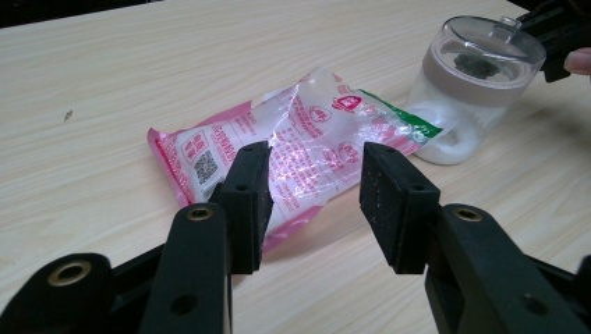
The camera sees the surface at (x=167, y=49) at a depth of 38.4 centimetres.
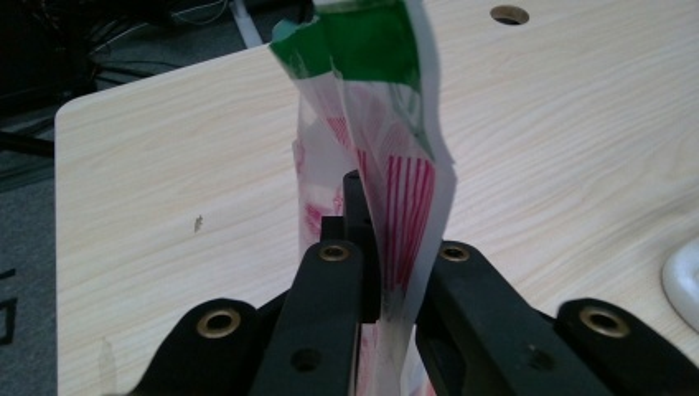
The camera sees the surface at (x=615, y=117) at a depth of 35.8 centimetres.
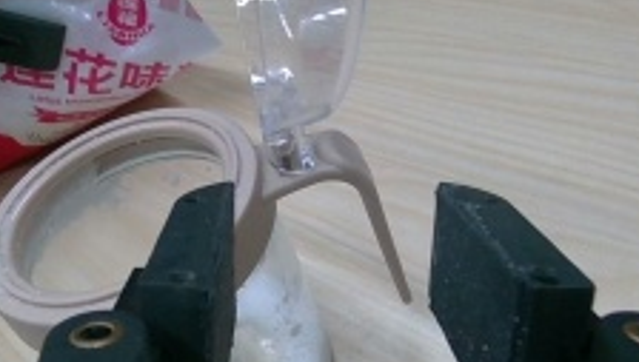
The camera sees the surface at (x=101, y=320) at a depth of 6.9 centimetres.
